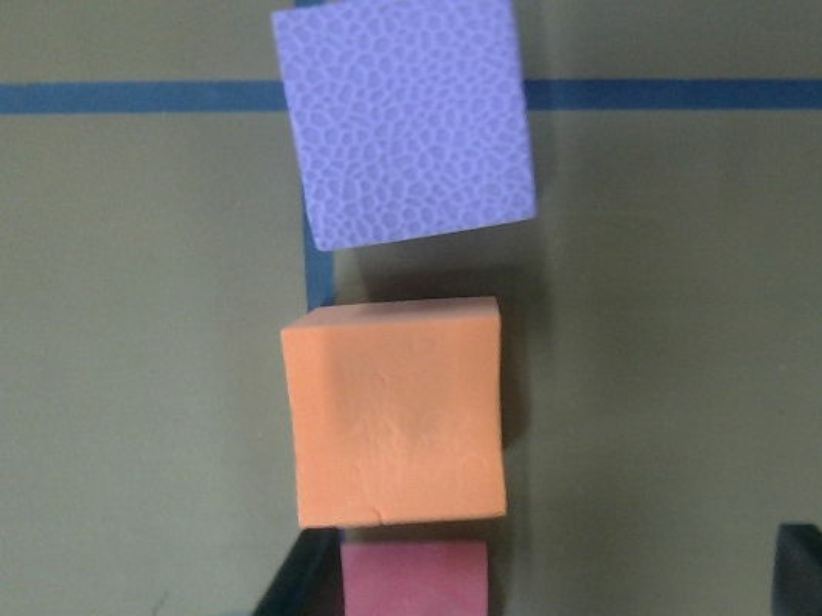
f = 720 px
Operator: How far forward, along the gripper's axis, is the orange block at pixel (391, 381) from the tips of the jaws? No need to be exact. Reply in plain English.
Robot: Measured along the approach axis, the fingertips are short of the orange block at pixel (391, 381) by 0.05m.
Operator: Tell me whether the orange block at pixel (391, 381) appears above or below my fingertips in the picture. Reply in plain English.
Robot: The orange block at pixel (391, 381) appears above the fingertips in the picture.
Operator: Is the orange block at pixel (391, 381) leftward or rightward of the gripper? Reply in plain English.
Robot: Aligning the TCP with the orange block at pixel (391, 381) requires a shift to the left.
